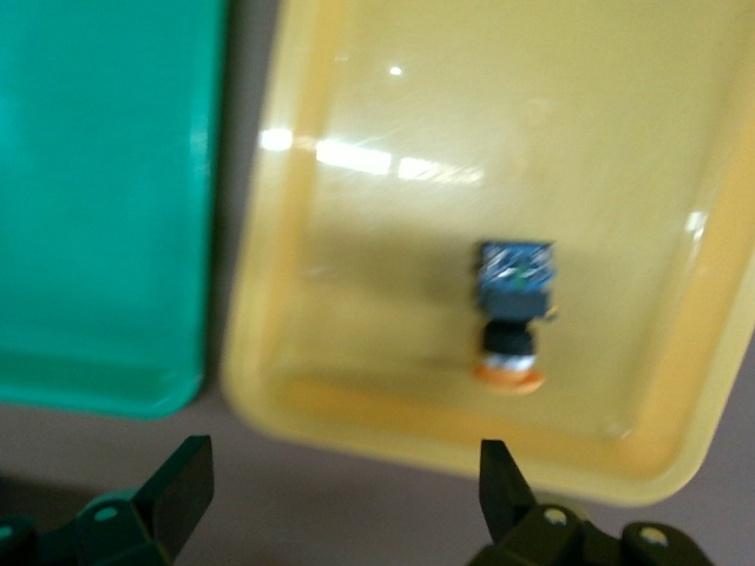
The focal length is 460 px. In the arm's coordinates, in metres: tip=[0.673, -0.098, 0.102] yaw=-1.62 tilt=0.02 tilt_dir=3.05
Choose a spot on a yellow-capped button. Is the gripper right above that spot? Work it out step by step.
Yellow-capped button: pixel (513, 308)
Where the gripper would land: (360, 363)
Gap right in the image ≈ 0.080 m
Gap up in the image ≈ 0.038 m
Image right, in the arm's axes = (cos(yaw), sin(yaw)) = (cos(-1.62), sin(-1.62)) = (-0.049, -0.999)
Image up, in the arm's axes = (-sin(yaw), cos(yaw)) = (0.999, -0.049)
Move = gap right × image right + gap up × image up = 0.080 × (-0.049, -0.999) + 0.038 × (0.999, -0.049) = (0.034, -0.082) m
New position = tip + move = (0.673, -0.098) + (0.034, -0.082) = (0.707, -0.180) m
Distance to move = √(0.034² + (-0.082)²) = 0.089 m
Lined up (within 0.02 m)? 0.089 ≥ 0.02, so no
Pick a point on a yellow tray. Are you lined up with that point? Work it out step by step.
Yellow tray: pixel (355, 295)
Where the gripper would land: (360, 363)
Gap right in the image ≈ -0.002 m
Gap up in the image ≈ 0.041 m
Image right, in the arm's axes = (cos(yaw), sin(yaw)) = (cos(-1.62), sin(-1.62)) = (-0.049, -0.999)
Image up, in the arm's axes = (-sin(yaw), cos(yaw)) = (0.999, -0.049)
Move = gap right × image right + gap up × image up = -0.002 × (-0.049, -0.999) + 0.041 × (0.999, -0.049) = (0.041, 0.000) m
New position = tip + move = (0.673, -0.098) + (0.041, 0.000) = (0.714, -0.098) m
Distance to move = √(0.041² + 0.000²) = 0.041 m
Lined up (within 0.02 m)? 0.041 ≥ 0.02, so no
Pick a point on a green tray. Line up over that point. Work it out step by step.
Green tray: pixel (105, 212)
Where the gripper would land: (360, 363)
Gap right in the image ≈ -0.142 m
Gap up in the image ≈ 0.089 m
Image right, in the arm's axes = (cos(yaw), sin(yaw)) = (cos(-1.62), sin(-1.62)) = (-0.049, -0.999)
Image up, in the arm's axes = (-sin(yaw), cos(yaw)) = (0.999, -0.049)
Move = gap right × image right + gap up × image up = -0.142 × (-0.049, -0.999) + 0.089 × (0.999, -0.049) = (0.096, 0.137) m
New position = tip + move = (0.673, -0.098) + (0.096, 0.137) = (0.769, 0.039) m
Distance to move = √(0.096² + 0.137²) = 0.167 m
Lined up already (within 0.02 m)? 0.167 ≥ 0.02, so no
